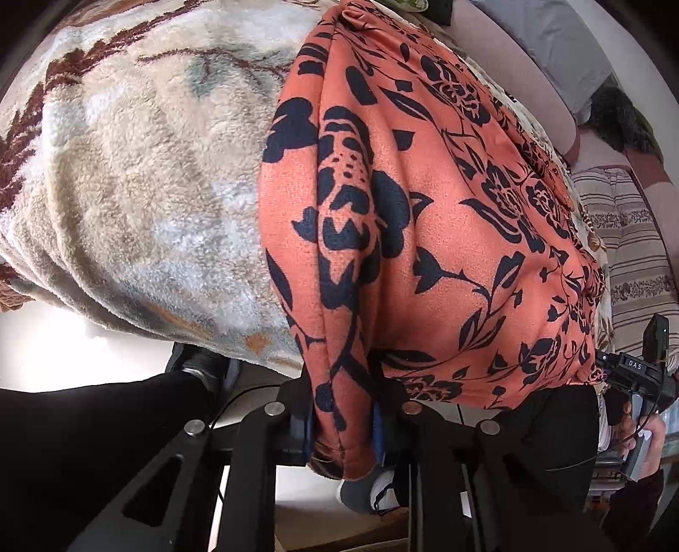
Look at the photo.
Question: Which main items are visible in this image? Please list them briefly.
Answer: Floral coral fabric, beige plush blanket, cushions, black grippers, a hand, shoes

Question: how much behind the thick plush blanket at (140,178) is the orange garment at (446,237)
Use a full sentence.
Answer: The additional distance from the camera to the orange garment at (446,237), beyond the thick plush blanket at (140,178), is 1.5 inches.

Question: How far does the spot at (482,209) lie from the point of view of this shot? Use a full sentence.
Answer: Judging by eye, the spot at (482,209) is 4.3 inches from the camera.

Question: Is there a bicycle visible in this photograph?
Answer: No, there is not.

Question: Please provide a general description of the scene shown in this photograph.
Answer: A black gripper in the foreground is grasping a coral-coloured fabric with a dark floral pattern, which lies over a fluffy beige covering. At the right edge, a hand holds another black device, and cushions are visible in the upper right. Dark-clothed legs and a pale floor can be seen toward the bottom.

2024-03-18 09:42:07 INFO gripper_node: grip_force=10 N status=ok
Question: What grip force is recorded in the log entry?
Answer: 10 N

